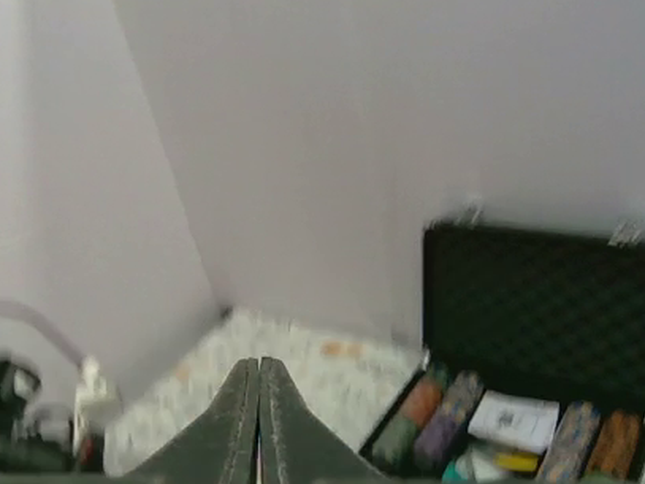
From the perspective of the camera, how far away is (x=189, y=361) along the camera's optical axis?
1074mm

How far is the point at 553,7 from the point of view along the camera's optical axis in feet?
2.207

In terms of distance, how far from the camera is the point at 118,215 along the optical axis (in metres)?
0.995

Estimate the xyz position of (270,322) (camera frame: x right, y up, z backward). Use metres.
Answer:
(-0.097, -0.149, -1.131)

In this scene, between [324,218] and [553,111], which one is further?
[324,218]

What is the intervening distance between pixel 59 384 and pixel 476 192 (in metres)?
0.675

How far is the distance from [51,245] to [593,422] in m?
0.767

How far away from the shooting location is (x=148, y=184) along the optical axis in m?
1.045

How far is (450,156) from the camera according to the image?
2.671ft

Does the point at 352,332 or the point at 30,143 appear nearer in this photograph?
the point at 30,143

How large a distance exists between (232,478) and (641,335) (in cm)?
76.8

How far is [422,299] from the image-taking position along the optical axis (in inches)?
34.90

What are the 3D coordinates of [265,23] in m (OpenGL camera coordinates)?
(-0.078, 0.290, -0.851)

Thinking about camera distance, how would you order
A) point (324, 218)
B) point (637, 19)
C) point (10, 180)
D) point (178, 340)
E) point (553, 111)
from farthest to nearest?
1. point (178, 340)
2. point (324, 218)
3. point (10, 180)
4. point (553, 111)
5. point (637, 19)

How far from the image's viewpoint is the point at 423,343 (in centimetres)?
90.2

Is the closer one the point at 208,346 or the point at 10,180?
the point at 10,180

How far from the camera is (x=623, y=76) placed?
0.673m

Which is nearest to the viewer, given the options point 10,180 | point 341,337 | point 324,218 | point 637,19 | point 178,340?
point 637,19

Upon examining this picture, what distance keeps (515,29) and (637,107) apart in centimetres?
14.9

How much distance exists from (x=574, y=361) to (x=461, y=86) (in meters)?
0.364

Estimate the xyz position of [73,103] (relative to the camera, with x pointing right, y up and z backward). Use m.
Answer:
(-0.369, 0.204, -0.911)

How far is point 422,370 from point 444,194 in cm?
24.7

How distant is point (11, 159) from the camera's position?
83.4 centimetres
